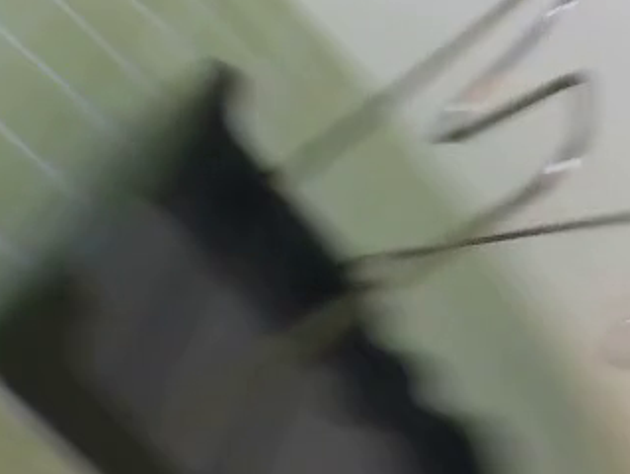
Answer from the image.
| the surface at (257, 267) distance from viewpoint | 41.9 cm |
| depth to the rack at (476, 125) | 58.9 cm |
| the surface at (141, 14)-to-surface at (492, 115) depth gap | 13.4 cm |
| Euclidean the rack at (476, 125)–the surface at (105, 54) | 23.1 cm |
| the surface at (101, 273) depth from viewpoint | 35.3 cm |
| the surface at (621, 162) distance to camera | 58.6 cm |
